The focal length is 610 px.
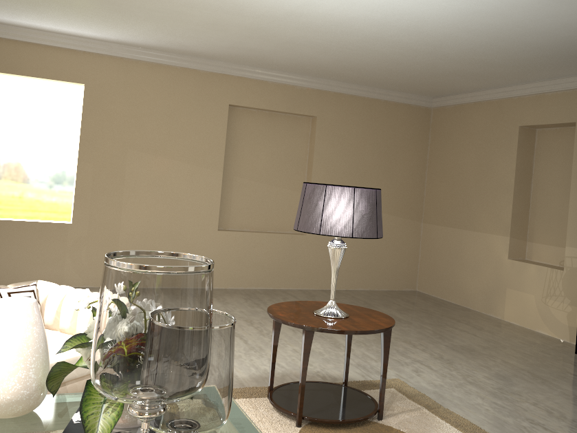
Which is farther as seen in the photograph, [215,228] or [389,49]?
[215,228]

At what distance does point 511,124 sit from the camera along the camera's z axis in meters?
6.10

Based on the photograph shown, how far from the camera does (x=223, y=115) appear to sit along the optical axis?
636cm

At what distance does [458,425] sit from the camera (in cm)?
319

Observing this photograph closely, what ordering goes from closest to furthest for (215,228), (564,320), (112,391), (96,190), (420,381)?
(112,391), (420,381), (564,320), (96,190), (215,228)

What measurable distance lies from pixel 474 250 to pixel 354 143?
1779 millimetres

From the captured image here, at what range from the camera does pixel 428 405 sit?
3436 mm

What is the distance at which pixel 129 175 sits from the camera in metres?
6.05

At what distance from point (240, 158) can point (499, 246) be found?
9.40 ft

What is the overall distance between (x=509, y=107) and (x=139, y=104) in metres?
3.75

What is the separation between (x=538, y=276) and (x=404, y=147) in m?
2.28

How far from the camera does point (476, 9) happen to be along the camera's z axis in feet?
12.2

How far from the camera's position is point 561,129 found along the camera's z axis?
5796 millimetres

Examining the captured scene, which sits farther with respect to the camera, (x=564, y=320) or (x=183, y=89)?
(x=183, y=89)

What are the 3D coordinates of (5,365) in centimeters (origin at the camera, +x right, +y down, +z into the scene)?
(-92, 48, 204)

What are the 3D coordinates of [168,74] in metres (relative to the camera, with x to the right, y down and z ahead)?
(-1.21, -1.44, 6.10)

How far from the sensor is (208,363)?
4.35 feet

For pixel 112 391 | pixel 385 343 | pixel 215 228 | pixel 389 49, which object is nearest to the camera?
pixel 112 391

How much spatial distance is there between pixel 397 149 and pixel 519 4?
3.69 m

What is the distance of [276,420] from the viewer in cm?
304

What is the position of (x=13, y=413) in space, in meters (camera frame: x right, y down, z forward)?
(-0.90, 0.64, 2.07)

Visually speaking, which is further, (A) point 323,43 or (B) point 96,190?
(B) point 96,190

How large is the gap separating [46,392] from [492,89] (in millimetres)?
5513
